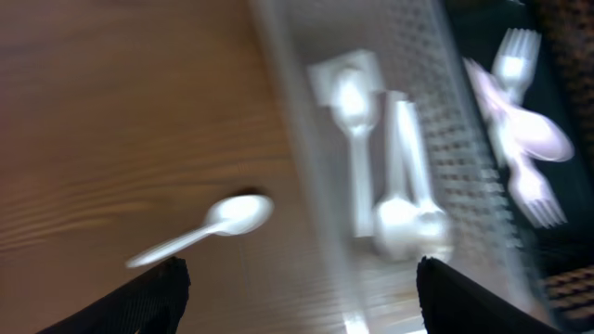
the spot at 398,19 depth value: 30.0 cm
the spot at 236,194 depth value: 32.4 cm
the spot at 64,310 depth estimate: 34.4 cm
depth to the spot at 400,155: 30.6 cm
